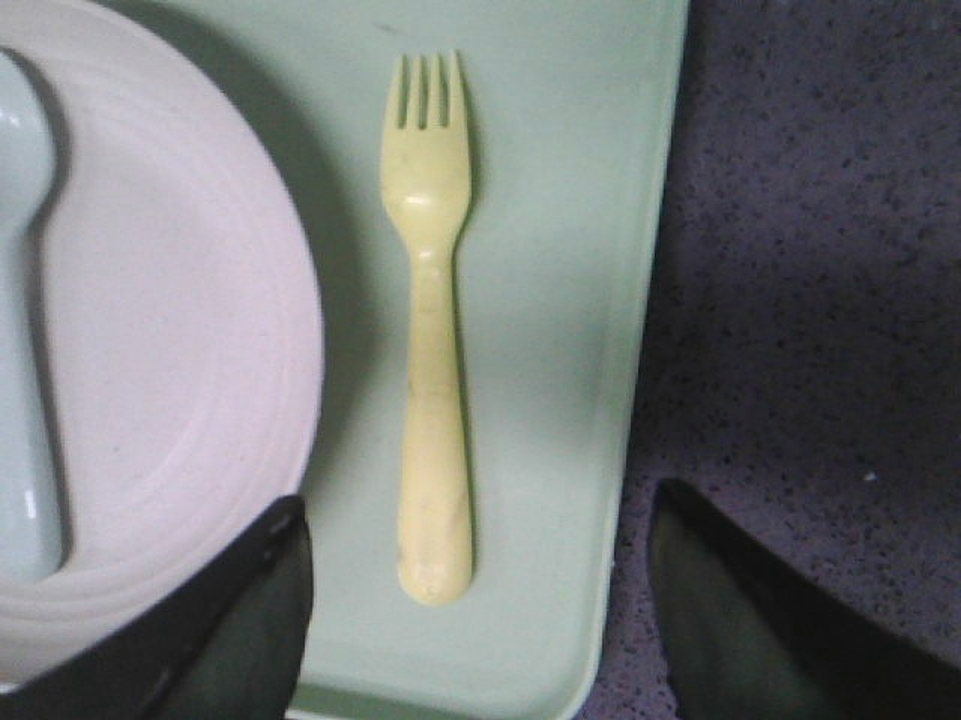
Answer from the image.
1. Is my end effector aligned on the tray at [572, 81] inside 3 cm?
No.
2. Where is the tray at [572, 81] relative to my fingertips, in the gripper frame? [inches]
Right: 0.9 in, up: 2.6 in and forward: 4.8 in.
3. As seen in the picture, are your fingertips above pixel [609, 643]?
Yes.
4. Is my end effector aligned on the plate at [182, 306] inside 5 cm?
No.
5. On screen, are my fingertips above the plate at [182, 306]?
No.
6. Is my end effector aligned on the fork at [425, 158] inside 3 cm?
No.
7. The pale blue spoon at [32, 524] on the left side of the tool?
Yes.
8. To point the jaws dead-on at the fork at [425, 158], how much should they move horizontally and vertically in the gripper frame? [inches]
Left: 0.7 in and up: 1.8 in.
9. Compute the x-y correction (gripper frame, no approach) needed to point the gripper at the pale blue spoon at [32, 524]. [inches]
Left: 5.3 in and down: 2.2 in.
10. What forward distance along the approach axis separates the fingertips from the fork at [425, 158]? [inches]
4.5 in.
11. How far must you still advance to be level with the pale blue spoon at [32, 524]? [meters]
0.089 m.
